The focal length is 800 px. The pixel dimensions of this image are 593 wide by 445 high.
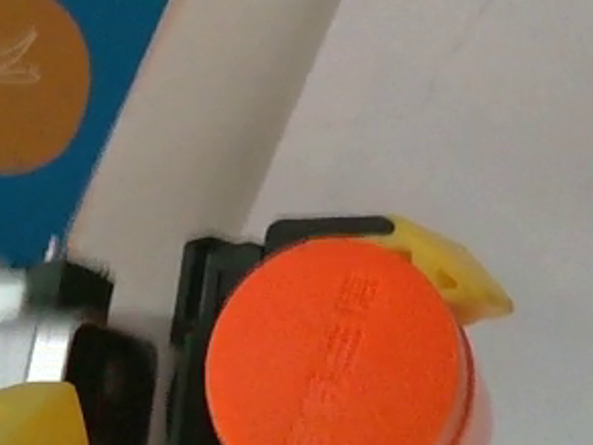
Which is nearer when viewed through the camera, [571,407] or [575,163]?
[571,407]

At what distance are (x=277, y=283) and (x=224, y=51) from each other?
0.66 meters

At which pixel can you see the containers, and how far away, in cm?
(340,366), 15.0 cm

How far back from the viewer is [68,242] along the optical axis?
766 millimetres

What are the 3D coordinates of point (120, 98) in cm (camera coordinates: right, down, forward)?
(-16.1, -11.6, 75.5)

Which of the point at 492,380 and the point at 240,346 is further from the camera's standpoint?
the point at 492,380

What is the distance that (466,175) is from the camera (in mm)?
552

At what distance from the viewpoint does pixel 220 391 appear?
154 millimetres

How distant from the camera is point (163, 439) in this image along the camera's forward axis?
0.781ft

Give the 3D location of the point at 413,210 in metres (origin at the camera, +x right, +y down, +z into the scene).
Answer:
(0.087, -0.009, 0.587)

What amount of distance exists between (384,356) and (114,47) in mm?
645

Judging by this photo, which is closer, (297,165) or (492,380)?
(492,380)

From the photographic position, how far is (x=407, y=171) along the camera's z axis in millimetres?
604

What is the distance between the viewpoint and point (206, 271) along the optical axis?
0.26 metres

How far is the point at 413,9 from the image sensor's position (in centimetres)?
66.0

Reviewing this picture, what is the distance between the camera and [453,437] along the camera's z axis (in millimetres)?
154

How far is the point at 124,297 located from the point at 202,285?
0.57m
